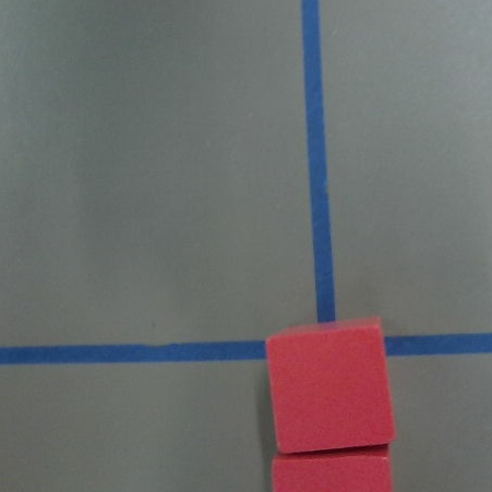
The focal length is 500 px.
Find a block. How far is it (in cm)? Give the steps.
Location: (328, 372)
Opposite edges: (272, 392), (387, 380)
Apparent size = √((387 - 272)² + (392 - 380)²) = 116 px
Physical size ≈ 5.0 cm
Distance = focal length · physical size / apparent size = 500 · 5.0 / 116 = 21.6 cm
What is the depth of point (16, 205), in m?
0.304
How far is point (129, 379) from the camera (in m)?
0.282
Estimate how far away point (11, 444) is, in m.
0.288
